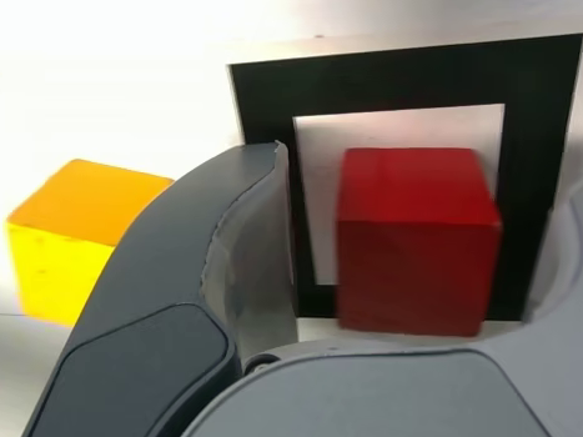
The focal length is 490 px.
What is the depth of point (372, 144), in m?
0.153
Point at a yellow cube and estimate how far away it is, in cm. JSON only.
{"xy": [73, 229], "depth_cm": 14.7}
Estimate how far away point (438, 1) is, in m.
0.128
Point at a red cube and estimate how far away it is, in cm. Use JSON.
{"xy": [416, 237], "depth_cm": 12.1}
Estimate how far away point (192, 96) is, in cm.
15.4
